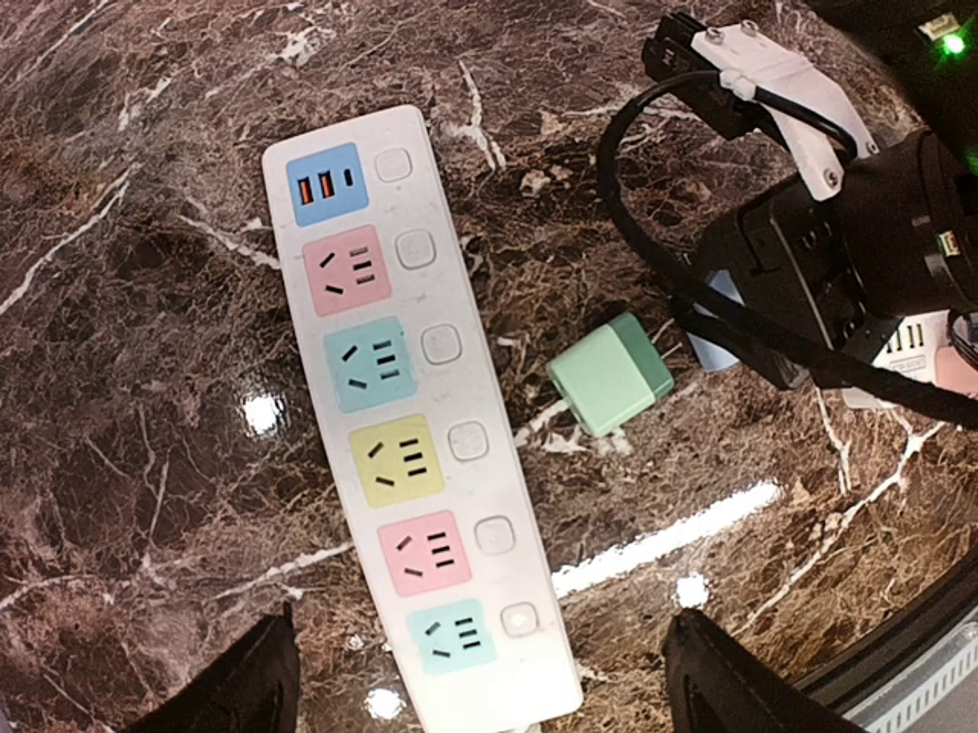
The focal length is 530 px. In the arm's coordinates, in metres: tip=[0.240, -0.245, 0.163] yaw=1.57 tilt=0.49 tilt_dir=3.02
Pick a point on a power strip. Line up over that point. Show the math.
Power strip: pixel (416, 431)
Where the gripper would land: (466, 516)
Offset right in the picture ≈ -0.020 m
Offset up in the picture ≈ 0.037 m
Picture right, in the arm's axes = (cos(yaw), sin(yaw)) = (cos(1.57), sin(1.57)) = (0.001, 1.000)
Picture up, in the arm's axes = (-sin(yaw), cos(yaw)) = (-1.000, 0.001)
Move = offset right · picture right + offset up · picture up = -0.020 · (0.001, 1.000) + 0.037 · (-1.000, 0.001) = (-0.037, -0.020) m
New position = tip + move = (0.240, -0.245) + (-0.037, -0.020) = (0.203, -0.265) m
Length of the move = √((-0.037)² + (-0.020)²) = 0.042 m
Lined up to begin with (within 0.02 m)? 0.042 ≥ 0.02, so no
